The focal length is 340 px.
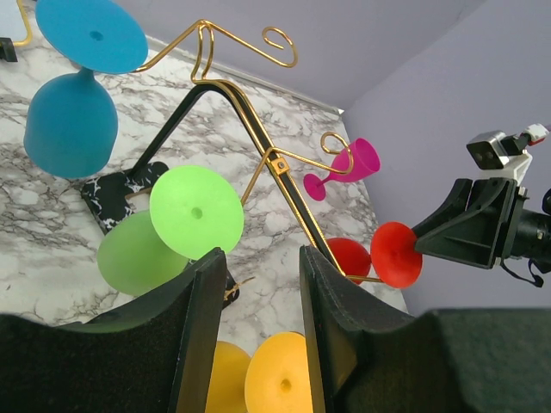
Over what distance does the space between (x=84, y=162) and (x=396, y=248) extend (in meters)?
0.345

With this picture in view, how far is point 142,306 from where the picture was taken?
0.083m

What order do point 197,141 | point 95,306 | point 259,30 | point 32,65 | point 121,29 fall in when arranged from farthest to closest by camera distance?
point 259,30 > point 197,141 > point 32,65 > point 95,306 > point 121,29

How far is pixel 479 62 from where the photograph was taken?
813 millimetres

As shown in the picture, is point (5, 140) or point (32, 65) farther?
point (32, 65)

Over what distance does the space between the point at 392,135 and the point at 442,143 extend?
153 millimetres

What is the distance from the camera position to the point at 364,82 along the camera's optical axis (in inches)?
39.55

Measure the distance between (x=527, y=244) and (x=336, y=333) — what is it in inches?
16.23

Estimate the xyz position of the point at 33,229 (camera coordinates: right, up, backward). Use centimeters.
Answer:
(-31.1, -2.3, -42.3)

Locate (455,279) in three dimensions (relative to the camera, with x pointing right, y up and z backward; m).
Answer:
(0.439, -0.169, -0.831)

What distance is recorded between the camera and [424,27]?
0.849m

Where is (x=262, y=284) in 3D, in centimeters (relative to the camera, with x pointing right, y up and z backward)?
(-3.0, -13.4, -61.7)

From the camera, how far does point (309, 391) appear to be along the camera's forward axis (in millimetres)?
258

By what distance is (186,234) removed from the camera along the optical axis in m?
0.241

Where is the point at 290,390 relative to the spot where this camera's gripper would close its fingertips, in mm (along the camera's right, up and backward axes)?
(16, -115, -101)

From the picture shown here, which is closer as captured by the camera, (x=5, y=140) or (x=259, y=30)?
(x=5, y=140)

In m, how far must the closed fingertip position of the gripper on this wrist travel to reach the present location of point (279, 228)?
0.552

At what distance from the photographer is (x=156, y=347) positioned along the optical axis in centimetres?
6.3

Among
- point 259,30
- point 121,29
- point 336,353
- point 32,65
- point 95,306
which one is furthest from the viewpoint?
point 259,30

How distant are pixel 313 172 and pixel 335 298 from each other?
78.4cm

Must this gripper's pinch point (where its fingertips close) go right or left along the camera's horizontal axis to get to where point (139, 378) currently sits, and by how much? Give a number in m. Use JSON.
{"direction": "left", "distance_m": 0.017}

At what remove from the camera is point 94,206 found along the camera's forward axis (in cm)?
46.4

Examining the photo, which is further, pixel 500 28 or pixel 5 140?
pixel 500 28

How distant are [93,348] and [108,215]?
475 mm

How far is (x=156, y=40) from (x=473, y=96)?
0.746m

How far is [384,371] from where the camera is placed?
0.151 feet

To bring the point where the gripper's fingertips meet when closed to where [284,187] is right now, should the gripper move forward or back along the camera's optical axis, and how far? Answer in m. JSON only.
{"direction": "forward", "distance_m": 0.182}
